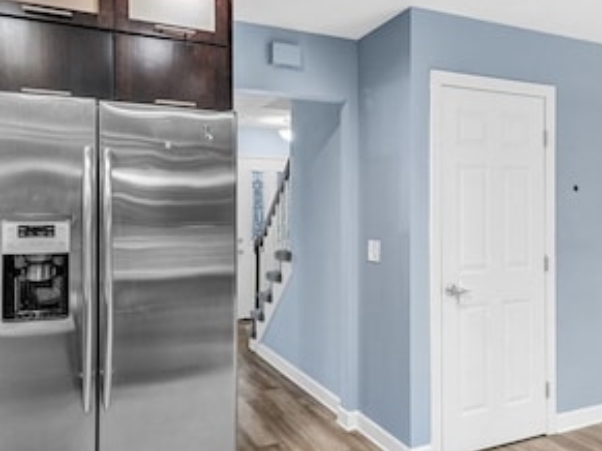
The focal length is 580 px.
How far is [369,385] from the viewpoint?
3.84 metres

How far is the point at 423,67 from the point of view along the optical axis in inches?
130

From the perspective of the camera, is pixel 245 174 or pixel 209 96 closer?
pixel 209 96

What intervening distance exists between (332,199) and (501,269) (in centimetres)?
139

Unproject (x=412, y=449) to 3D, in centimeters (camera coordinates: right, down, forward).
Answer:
(66, 129, 329)

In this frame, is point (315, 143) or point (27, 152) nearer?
point (27, 152)

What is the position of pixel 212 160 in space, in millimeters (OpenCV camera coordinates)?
(-355, -284, 2607)

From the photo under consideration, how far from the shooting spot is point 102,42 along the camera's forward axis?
108 inches

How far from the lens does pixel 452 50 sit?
336 centimetres

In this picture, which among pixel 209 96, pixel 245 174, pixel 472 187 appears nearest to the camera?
pixel 209 96

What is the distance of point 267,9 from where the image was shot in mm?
3482

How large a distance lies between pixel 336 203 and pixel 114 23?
1.97 m

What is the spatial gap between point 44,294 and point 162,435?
0.74 meters

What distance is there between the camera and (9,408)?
2.43 meters

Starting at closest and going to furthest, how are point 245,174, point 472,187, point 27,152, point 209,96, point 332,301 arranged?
point 27,152
point 209,96
point 472,187
point 332,301
point 245,174

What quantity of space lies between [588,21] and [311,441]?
10.6 ft

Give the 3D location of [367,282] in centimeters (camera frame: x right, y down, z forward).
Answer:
(47, 38, 386)

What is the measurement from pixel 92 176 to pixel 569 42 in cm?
306

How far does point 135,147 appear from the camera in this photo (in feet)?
8.25

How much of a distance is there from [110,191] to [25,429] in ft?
3.11

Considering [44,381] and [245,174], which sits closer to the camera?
[44,381]

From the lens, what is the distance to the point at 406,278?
334 centimetres

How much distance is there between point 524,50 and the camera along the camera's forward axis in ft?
11.6
